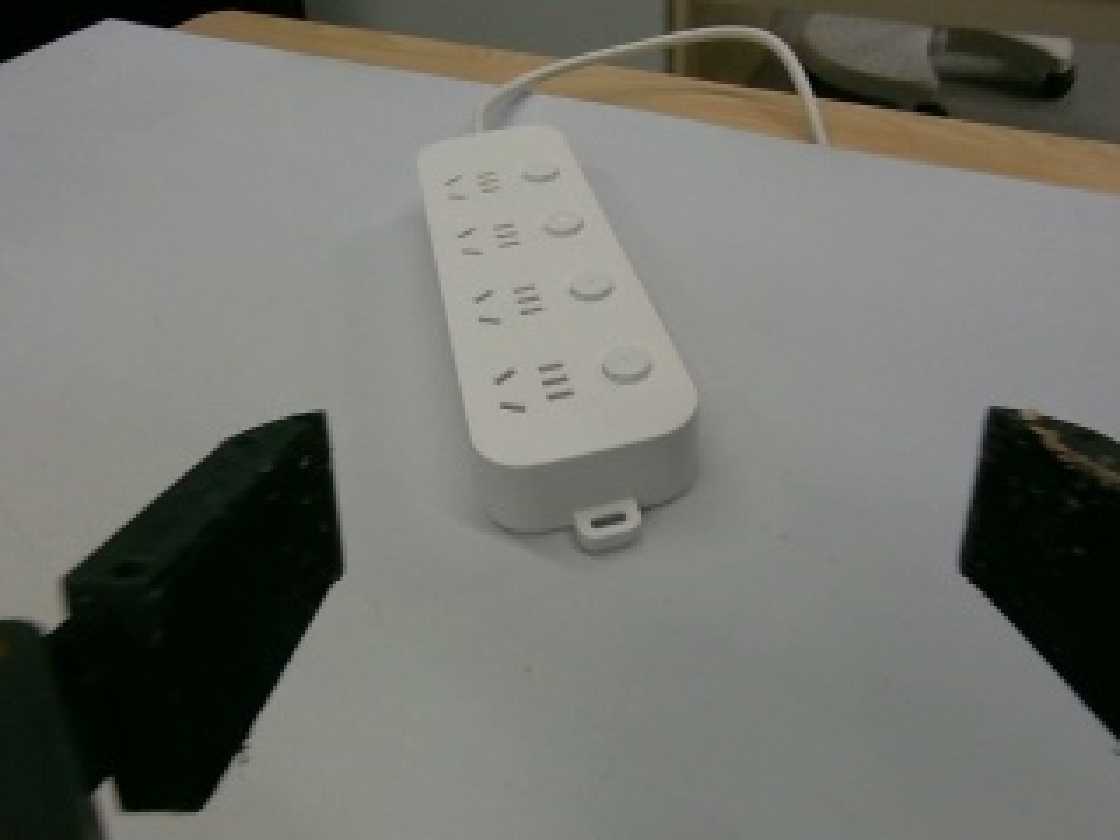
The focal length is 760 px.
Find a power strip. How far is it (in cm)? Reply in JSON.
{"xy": [575, 386], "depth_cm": 22.8}
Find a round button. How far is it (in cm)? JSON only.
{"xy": [628, 358], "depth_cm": 23.2}
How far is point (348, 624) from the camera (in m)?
0.210
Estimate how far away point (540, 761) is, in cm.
18.1
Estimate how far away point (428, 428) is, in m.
0.261
